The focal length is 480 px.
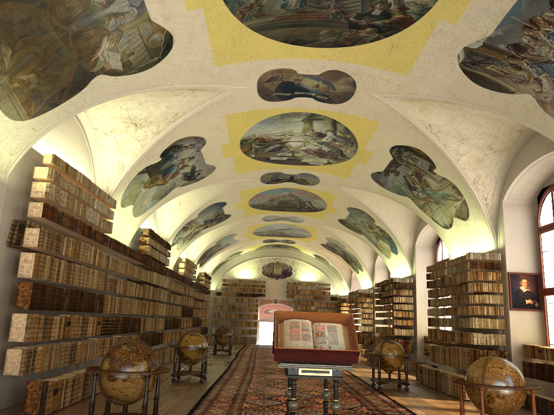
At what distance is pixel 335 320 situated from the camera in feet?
24.7

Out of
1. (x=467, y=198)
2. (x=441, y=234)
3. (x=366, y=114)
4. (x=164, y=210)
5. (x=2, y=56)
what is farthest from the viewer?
(x=164, y=210)

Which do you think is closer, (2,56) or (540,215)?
(2,56)

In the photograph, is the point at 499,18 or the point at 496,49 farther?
the point at 496,49

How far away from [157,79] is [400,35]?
5035 millimetres

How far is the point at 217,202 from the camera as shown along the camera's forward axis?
832 inches

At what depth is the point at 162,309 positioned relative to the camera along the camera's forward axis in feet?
63.6

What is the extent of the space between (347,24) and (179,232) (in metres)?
14.3

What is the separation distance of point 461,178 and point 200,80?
24.7ft

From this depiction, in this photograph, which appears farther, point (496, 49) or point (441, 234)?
point (441, 234)

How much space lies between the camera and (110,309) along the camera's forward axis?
42.5 ft

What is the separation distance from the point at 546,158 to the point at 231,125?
815 centimetres

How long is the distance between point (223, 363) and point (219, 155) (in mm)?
8884

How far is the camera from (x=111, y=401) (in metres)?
7.33

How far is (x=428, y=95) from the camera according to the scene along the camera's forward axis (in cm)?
1097

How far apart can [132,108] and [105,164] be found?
2.05 metres

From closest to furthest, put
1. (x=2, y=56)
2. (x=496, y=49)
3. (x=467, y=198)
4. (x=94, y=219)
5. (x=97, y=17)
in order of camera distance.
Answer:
(x=2, y=56) → (x=97, y=17) → (x=496, y=49) → (x=94, y=219) → (x=467, y=198)

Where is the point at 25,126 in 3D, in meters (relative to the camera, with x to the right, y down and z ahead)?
(-4.45, -1.61, 8.50)

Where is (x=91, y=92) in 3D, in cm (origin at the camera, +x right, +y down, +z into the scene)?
(-360, -242, 928)

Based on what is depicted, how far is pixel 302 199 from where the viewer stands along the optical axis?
889 inches

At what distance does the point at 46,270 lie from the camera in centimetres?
908

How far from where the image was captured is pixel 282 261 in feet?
126

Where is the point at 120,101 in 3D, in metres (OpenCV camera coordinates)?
(-3.73, -2.76, 11.46)
